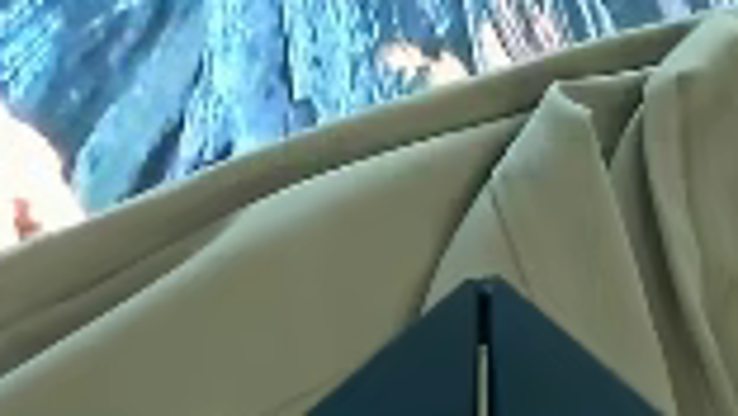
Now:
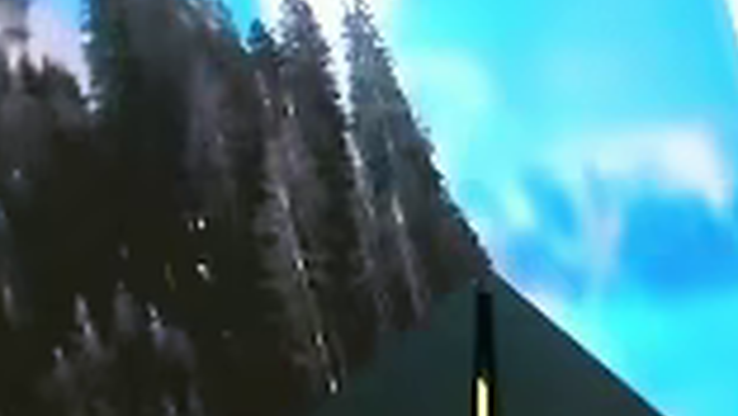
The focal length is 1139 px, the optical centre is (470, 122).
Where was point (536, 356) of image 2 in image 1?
on the gripper
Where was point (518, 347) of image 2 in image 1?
on the gripper
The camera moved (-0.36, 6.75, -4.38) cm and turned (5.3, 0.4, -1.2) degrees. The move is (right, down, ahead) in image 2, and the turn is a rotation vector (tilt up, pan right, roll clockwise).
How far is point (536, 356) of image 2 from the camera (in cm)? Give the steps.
Match in image 1: it moves with the camera, so can't triangulate
Estimated depth ≈ 13.4 cm
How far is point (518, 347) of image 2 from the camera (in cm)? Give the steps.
Match in image 1: it moves with the camera, so can't triangulate
Estimated depth ≈ 13.8 cm
